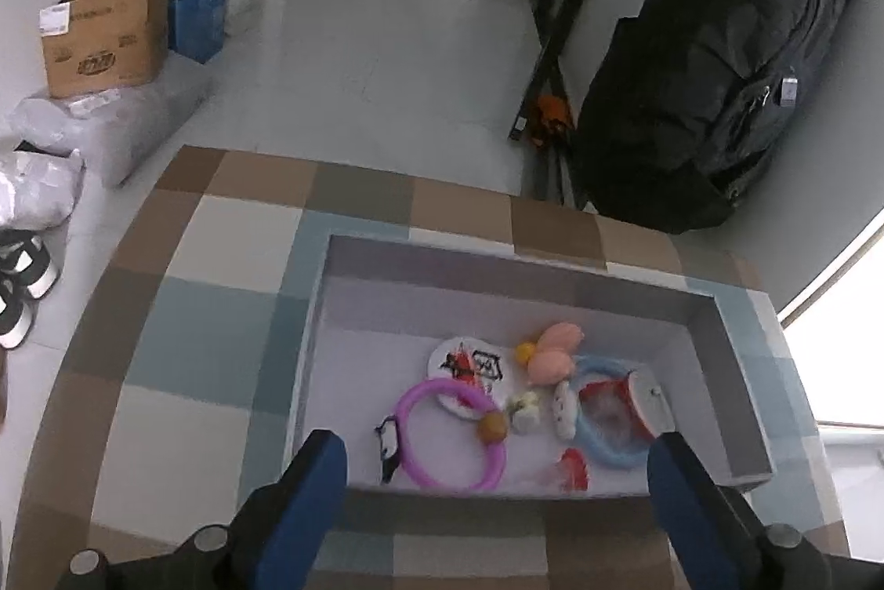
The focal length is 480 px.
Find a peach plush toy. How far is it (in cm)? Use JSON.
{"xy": [549, 358], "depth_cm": 22.2}
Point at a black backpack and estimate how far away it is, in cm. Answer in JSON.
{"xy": [697, 85], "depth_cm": 40.6}
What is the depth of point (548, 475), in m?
0.207
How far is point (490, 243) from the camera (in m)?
0.288
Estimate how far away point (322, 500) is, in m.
0.093
